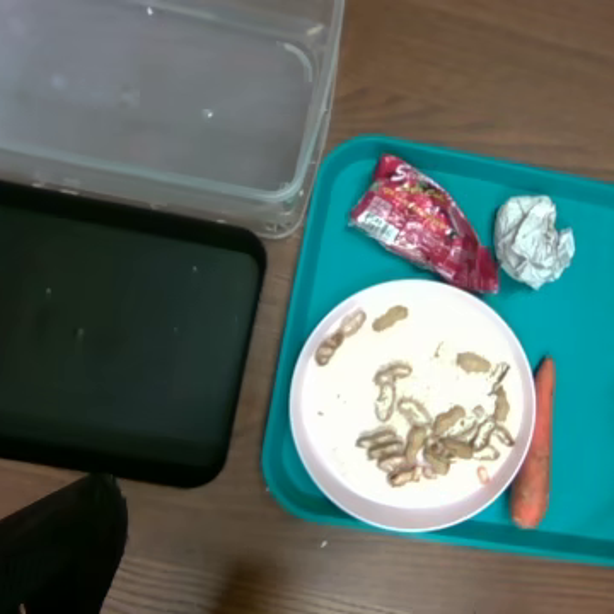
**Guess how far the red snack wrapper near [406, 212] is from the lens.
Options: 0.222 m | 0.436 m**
0.436 m

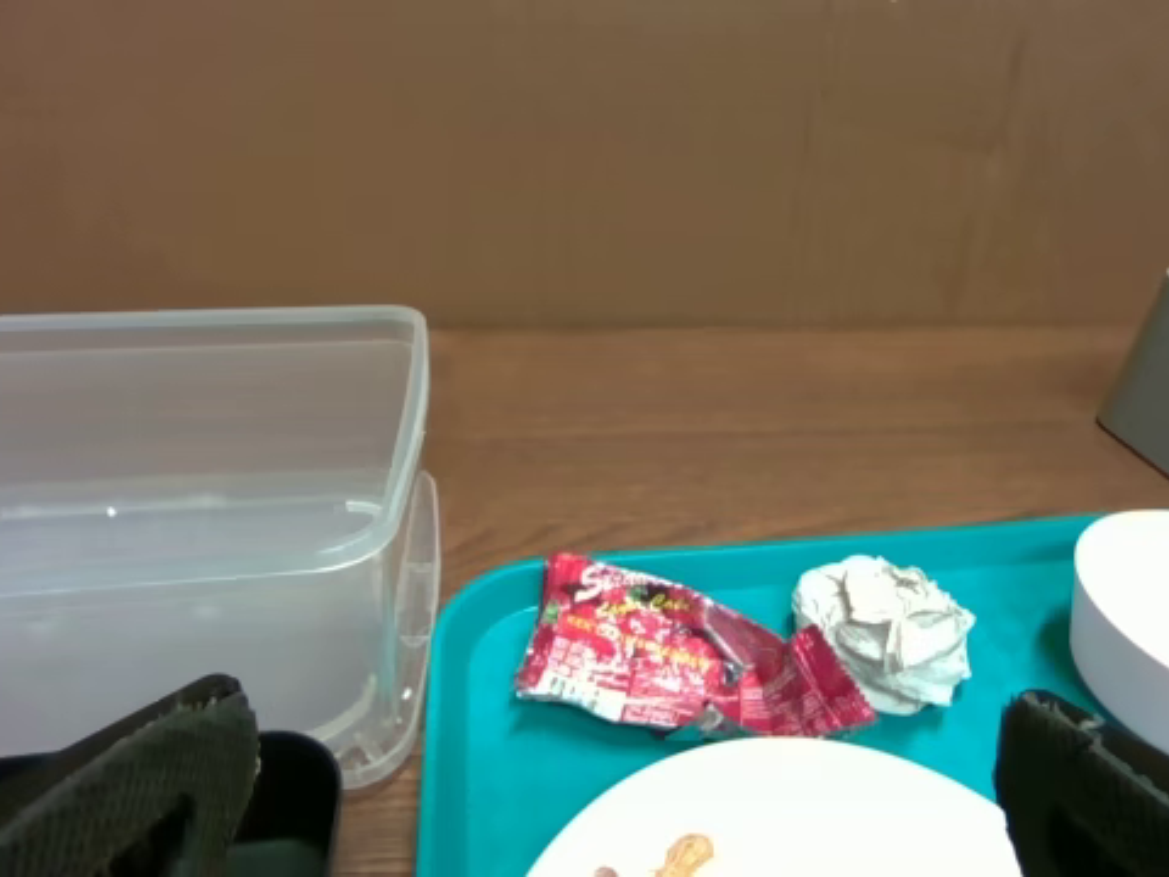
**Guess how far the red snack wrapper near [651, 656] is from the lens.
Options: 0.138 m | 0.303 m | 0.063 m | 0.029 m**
0.303 m

